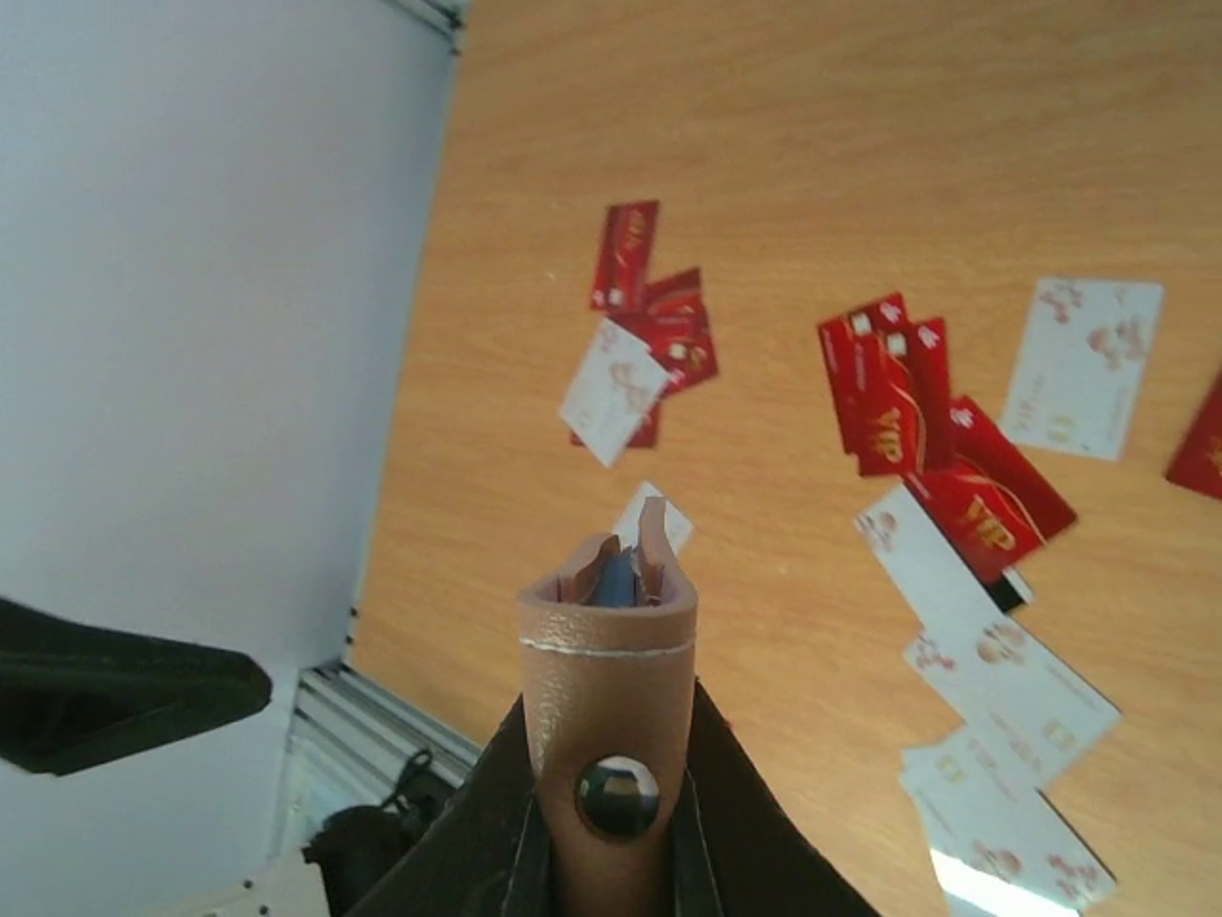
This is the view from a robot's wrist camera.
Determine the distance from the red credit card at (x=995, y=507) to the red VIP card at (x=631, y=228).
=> 32.9 cm
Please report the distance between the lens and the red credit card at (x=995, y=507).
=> 38.1 cm
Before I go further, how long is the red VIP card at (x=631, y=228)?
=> 8.5 cm
